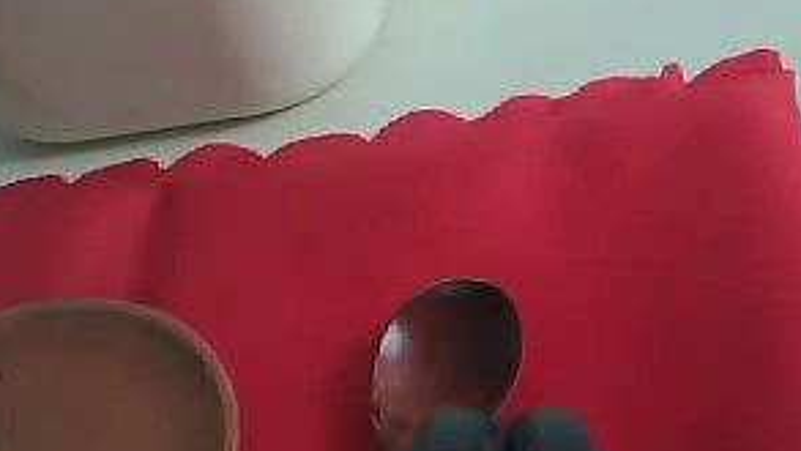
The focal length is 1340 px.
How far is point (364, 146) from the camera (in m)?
0.45
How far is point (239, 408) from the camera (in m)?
0.37
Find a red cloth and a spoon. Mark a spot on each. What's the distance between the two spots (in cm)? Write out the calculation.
Red cloth: pixel (649, 214), depth ≈ 38.9 cm
Spoon: pixel (455, 340), depth ≈ 35.9 cm
Difference in the image plane ≈ 6.4 cm
Depth difference = 38.9 − 35.9 = 3.0 cm
Straight-line distance = √(difference in the image plane² + depth difference²) = √(6.4² + 3.0²) = 7.1 cm
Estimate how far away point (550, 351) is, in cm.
35.6
